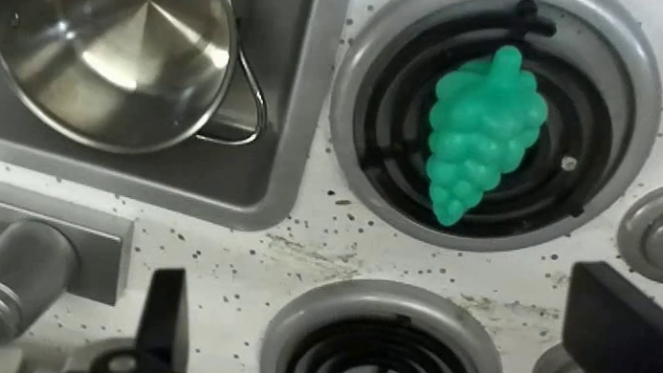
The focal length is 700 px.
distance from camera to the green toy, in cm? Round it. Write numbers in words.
twenty-seven centimetres
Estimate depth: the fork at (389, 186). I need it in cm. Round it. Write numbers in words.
fork not visible
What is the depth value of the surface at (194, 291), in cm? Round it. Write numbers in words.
forty centimetres
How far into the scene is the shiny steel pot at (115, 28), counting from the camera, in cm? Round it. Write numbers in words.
thirty-seven centimetres
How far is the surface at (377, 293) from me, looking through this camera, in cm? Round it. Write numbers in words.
thirty-seven centimetres
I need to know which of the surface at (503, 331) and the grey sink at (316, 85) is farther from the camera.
the surface at (503, 331)
